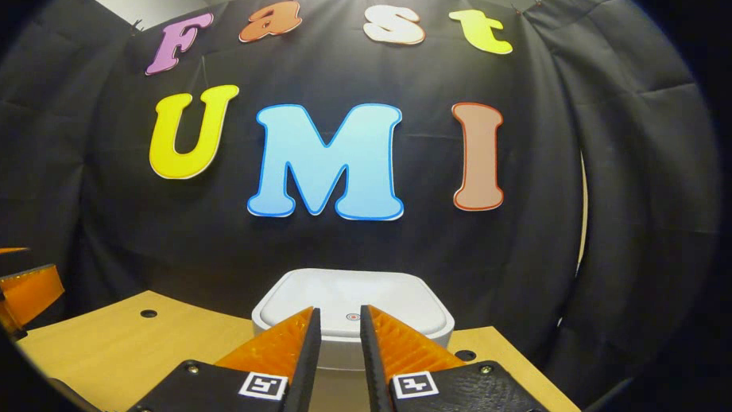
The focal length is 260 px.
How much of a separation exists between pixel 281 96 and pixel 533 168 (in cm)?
70.2

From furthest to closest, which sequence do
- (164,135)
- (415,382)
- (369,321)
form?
1. (164,135)
2. (369,321)
3. (415,382)

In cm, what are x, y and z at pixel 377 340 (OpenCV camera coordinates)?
(0.7, 7.1, 10.3)

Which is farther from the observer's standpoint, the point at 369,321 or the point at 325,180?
the point at 325,180

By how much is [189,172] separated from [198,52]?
1.670 ft

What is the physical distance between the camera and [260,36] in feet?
1.871

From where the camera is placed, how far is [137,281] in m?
0.566

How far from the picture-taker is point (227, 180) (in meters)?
0.554

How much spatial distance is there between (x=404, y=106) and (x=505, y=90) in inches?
12.87

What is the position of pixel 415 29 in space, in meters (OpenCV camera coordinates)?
(0.167, -0.600, 0.576)

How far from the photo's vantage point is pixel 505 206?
597 mm

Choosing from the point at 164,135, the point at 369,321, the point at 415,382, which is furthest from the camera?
the point at 164,135

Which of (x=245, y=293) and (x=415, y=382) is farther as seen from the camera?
(x=245, y=293)

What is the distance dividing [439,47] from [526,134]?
37.2 centimetres

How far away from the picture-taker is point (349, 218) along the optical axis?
54.6cm

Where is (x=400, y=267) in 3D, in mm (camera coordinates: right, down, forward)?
(86, 166, 584)

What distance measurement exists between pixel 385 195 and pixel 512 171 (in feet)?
1.190

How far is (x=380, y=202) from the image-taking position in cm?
54.3

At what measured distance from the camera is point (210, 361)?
34.0cm

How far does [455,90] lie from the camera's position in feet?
1.856

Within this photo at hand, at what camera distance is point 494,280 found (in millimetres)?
617

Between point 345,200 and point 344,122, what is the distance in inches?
8.06
